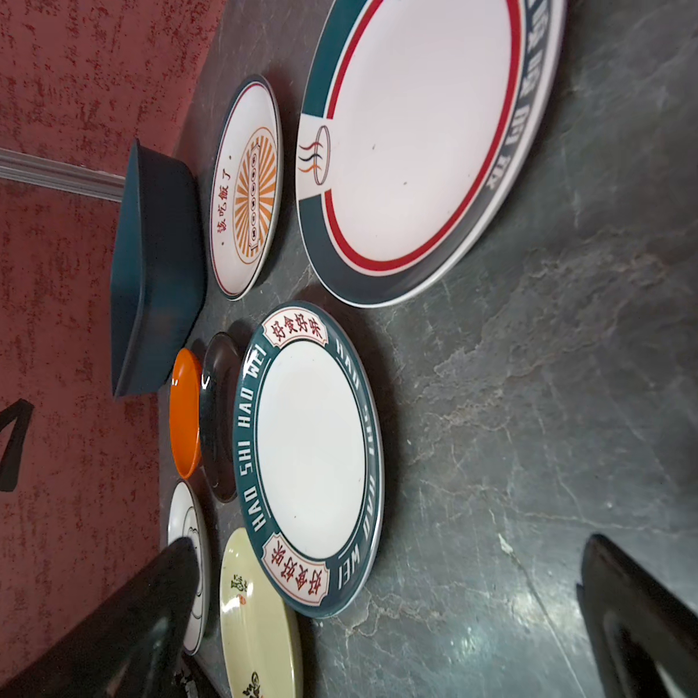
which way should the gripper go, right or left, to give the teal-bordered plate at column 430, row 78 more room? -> left
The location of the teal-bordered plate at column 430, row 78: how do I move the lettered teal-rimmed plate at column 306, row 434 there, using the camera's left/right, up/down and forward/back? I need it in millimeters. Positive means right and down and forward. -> [76, -179, -84]
